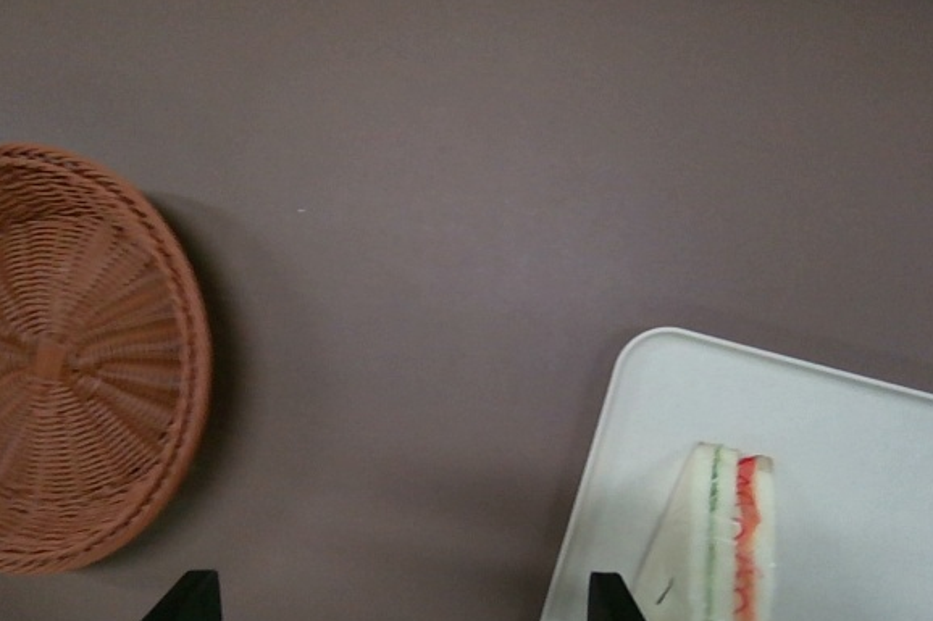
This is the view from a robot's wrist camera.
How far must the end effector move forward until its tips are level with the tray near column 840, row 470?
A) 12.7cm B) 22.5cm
B) 22.5cm
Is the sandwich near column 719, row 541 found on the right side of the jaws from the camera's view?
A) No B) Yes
B) Yes
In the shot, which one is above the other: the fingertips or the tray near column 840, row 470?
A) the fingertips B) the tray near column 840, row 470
B) the tray near column 840, row 470
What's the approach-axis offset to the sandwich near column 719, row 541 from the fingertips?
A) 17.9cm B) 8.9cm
A) 17.9cm
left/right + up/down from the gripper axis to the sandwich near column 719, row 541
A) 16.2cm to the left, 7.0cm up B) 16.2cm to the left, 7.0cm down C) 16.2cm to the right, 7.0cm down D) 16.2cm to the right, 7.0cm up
C) 16.2cm to the right, 7.0cm down
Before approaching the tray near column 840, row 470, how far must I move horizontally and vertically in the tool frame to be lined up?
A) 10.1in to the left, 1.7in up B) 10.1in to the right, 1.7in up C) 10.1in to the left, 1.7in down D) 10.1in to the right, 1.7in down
D) 10.1in to the right, 1.7in down
